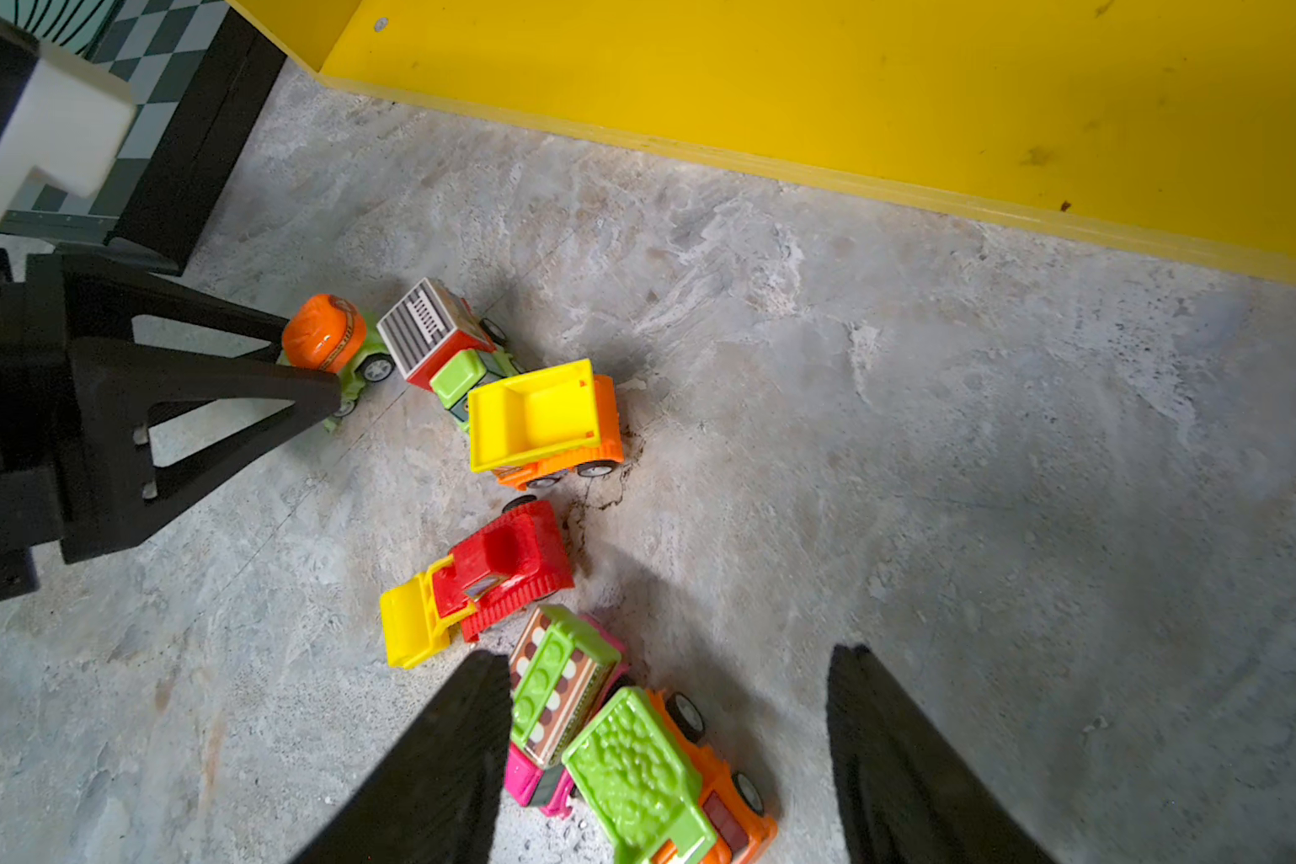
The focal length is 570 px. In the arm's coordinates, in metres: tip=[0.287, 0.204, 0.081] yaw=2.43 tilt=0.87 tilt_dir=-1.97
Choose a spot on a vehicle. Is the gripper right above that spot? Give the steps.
Vehicle: at (504, 568)
Spot straight below the gripper: (753, 635)
Offset right in the image ≈ -0.068 m
Offset up in the image ≈ 0.017 m
Image right, in the arm's axes = (cos(yaw), sin(yaw)) = (cos(2.43), sin(2.43)) = (-0.757, 0.653)
Image up, in the arm's axes = (-sin(yaw), cos(yaw)) = (-0.653, -0.757)
Move = offset right × image right + offset up × image up = -0.068 × (-0.757, 0.653) + 0.017 × (-0.653, -0.757) = (0.040, -0.057) m
Target = tip + move = (0.287, 0.204) + (0.040, -0.057) = (0.327, 0.147) m
Distance to move = √(0.040² + (-0.057)²) = 0.070 m
Lined up (within 0.02 m)? 0.070 ≥ 0.02, so no
